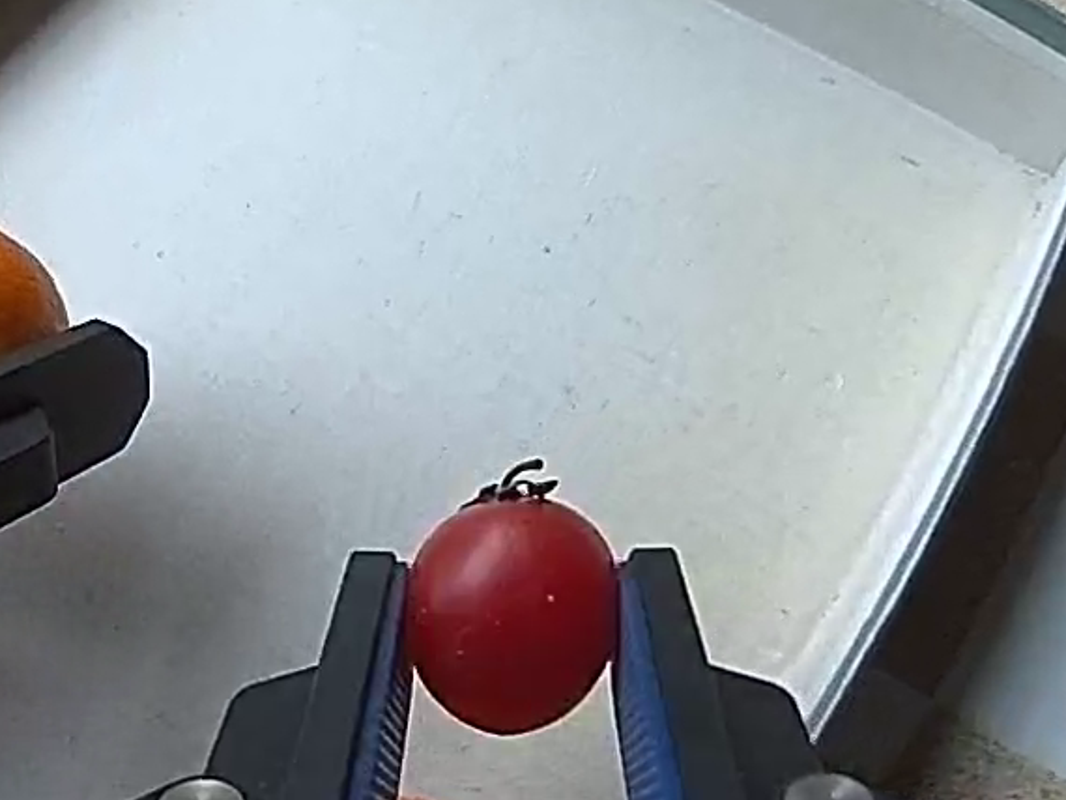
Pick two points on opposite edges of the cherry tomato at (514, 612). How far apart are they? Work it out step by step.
Physical size ≈ 2.3 cm
Opposite edges: (439, 521), (584, 698)
Size in pixels = √((584 - 439)² + (698 - 521)²) = 229 px
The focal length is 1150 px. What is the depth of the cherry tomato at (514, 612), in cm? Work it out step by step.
Depth = focal length · physical size / size in pixels = 1150 · 2.3 / 229 = 11.6 cm
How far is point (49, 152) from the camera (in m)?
0.208
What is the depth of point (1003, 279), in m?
0.184
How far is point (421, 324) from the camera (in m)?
0.188
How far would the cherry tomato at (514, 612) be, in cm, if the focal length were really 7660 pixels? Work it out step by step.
Depth = focal length · physical size / size in pixels = 7660 · 2.3 / 229 = 76.9 cm
